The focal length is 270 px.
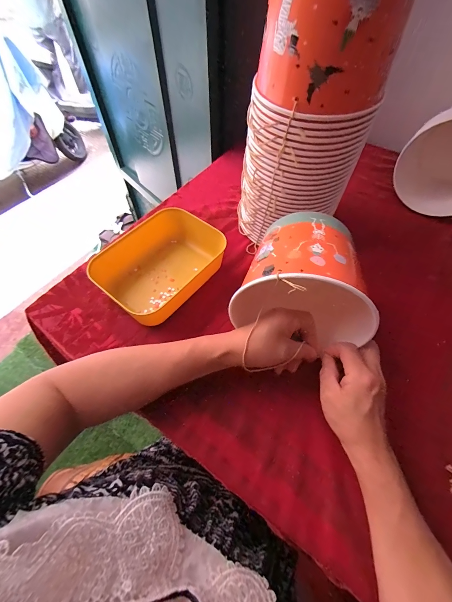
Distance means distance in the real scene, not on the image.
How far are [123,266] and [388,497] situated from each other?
443mm

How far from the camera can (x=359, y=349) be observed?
0.326 metres

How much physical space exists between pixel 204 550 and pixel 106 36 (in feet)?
3.701

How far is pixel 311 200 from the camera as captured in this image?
40.7cm

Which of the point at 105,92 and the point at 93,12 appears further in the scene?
the point at 105,92

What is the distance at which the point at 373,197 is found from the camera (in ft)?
1.861

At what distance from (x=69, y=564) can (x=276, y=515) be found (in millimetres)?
203

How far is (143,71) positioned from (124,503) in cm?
92.8

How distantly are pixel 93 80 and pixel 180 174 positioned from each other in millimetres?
505

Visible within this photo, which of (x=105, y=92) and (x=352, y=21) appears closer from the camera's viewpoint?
(x=352, y=21)

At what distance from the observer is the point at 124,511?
0.230m

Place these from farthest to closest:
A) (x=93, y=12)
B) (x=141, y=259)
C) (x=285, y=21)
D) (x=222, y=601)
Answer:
(x=93, y=12) > (x=141, y=259) > (x=285, y=21) > (x=222, y=601)

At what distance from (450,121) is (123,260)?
2.006ft

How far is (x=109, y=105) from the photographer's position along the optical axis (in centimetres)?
97.5

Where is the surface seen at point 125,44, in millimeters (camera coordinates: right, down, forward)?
(-261, -668, 691)

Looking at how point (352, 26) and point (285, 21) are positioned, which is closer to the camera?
point (352, 26)

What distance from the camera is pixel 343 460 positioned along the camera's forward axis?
30.7 centimetres

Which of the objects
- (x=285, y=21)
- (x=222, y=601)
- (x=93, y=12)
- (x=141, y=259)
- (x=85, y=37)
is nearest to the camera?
(x=222, y=601)

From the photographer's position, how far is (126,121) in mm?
993

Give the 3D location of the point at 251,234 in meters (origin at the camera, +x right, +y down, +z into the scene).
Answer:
(0.047, -0.121, 0.485)

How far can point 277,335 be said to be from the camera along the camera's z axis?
1.037 feet

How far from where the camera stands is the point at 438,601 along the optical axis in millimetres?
211

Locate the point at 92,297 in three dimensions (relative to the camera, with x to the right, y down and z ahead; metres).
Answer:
(-0.215, -0.006, 0.428)
